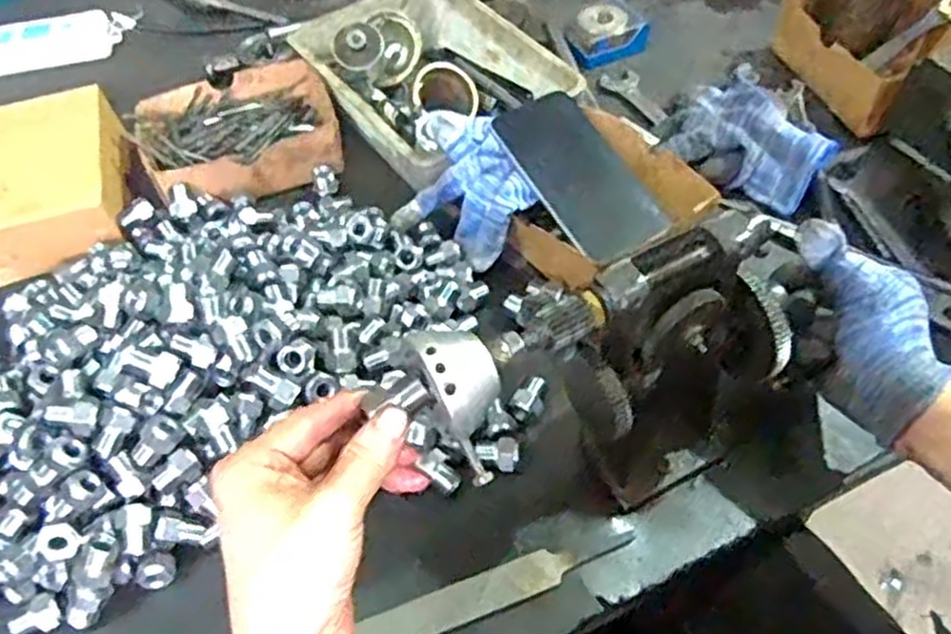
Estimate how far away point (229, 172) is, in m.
0.677
